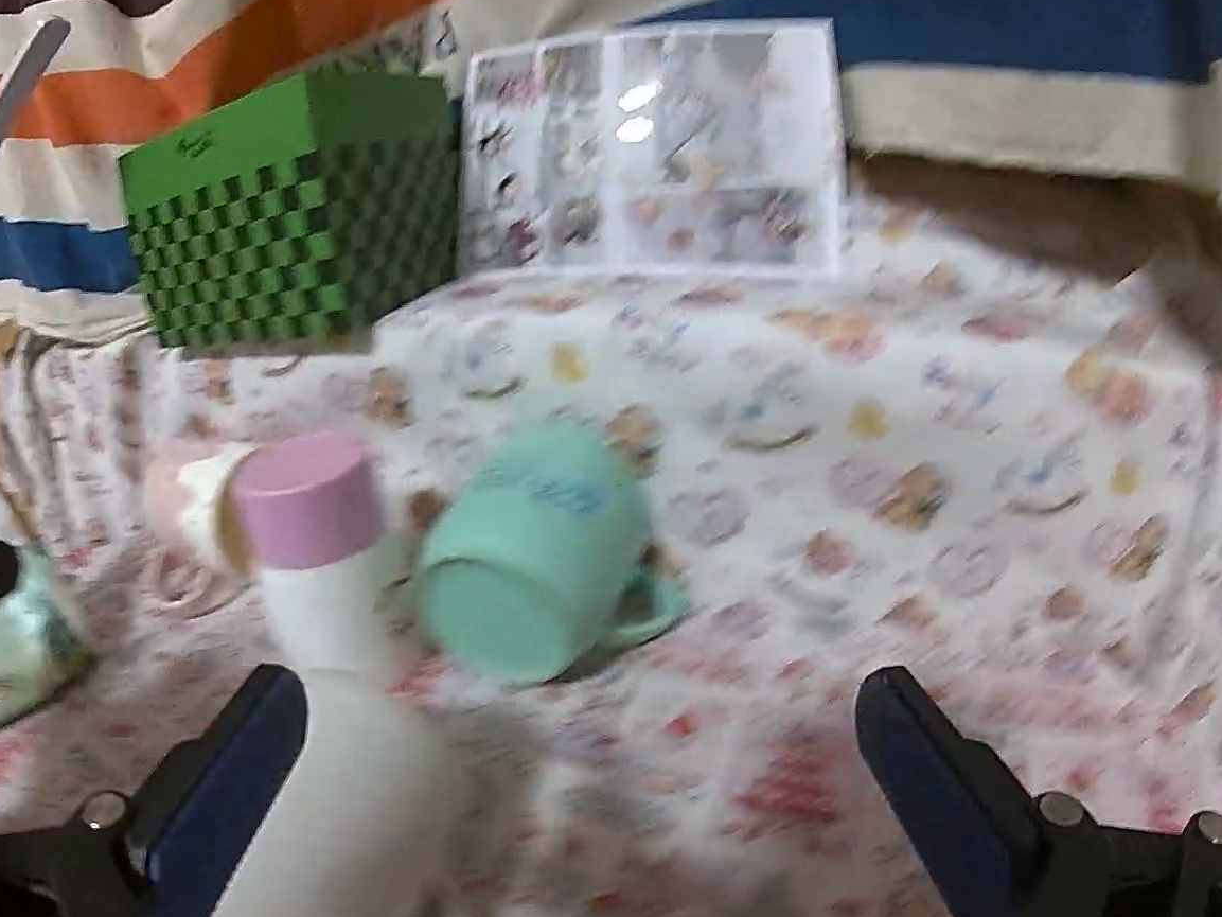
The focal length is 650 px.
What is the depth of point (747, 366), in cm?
26.1
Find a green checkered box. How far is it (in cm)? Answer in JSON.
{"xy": [302, 209], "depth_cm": 27.2}
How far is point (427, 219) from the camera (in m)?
0.349
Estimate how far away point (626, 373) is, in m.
0.281
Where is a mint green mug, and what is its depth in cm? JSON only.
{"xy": [526, 572], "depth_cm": 24.3}
